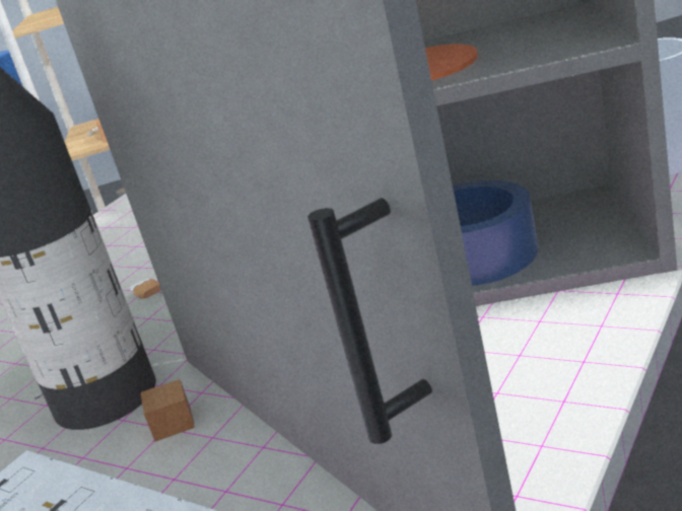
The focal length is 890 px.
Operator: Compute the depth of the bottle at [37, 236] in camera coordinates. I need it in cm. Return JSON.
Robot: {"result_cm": 62.0}
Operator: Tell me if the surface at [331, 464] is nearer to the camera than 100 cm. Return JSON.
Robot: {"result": true}
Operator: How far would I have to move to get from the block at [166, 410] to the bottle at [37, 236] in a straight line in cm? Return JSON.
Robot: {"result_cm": 15.6}
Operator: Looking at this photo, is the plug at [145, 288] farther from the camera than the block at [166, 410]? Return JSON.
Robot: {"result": true}
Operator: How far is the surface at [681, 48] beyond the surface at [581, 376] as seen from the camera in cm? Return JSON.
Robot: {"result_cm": 23.8}
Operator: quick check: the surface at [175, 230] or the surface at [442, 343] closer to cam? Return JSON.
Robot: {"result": "surface at [442, 343]"}
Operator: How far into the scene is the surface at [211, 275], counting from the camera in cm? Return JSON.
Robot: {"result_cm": 59.2}
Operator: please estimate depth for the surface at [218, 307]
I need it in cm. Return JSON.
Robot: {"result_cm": 60.9}
